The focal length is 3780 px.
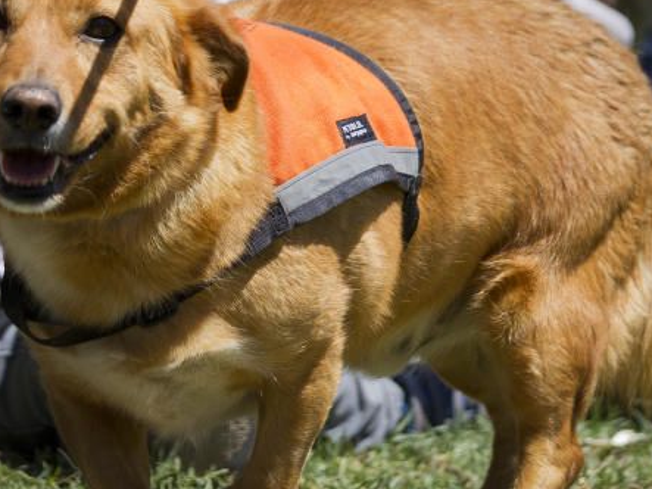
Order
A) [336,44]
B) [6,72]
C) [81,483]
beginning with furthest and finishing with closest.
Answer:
[81,483], [336,44], [6,72]

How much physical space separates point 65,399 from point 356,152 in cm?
53

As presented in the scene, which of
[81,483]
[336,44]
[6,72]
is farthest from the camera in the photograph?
[81,483]

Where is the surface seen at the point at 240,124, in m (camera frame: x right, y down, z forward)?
(-0.11, -0.15, 4.84)

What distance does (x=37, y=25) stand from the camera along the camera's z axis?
441 centimetres

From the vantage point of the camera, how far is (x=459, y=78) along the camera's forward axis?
5.54 m

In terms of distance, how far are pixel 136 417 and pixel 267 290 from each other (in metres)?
0.36

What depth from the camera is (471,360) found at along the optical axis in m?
6.06

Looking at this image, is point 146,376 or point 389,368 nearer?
point 146,376

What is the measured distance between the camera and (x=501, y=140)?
18.3 ft

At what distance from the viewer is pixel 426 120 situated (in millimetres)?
5370

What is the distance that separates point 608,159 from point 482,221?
391mm

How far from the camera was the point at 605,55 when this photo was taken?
5987 millimetres

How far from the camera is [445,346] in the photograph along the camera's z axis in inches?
232

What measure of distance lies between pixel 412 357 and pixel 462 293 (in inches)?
8.1

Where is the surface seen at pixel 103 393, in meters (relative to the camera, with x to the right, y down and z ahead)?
(-0.29, 0.20, 5.01)

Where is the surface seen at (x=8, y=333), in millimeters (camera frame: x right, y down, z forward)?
(-563, 158, 6689)

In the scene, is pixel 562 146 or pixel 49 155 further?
pixel 562 146

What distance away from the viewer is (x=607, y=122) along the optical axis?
5.86 meters

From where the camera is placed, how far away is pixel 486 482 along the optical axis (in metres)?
5.93

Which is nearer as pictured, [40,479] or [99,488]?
[99,488]

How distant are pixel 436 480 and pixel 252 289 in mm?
1749

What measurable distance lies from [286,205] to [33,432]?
6.41 feet
